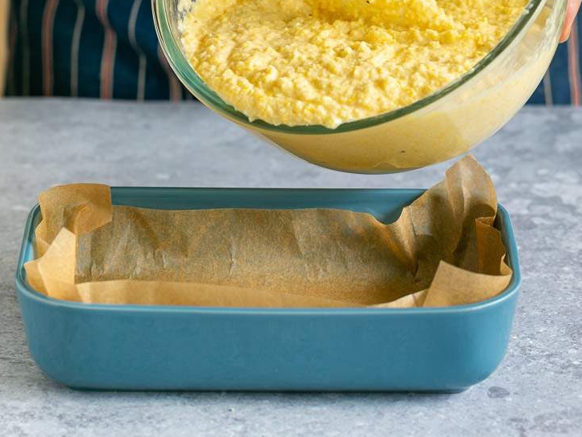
**how far away is the brown parchment paper from the camera in this shot
[A] 34.3 inches
[B] 69.6 inches**
A

**Along its longest axis, how long is the teal baking dish near (264,331)?
[A] 9.0 inches
[B] 4.7 inches**
A

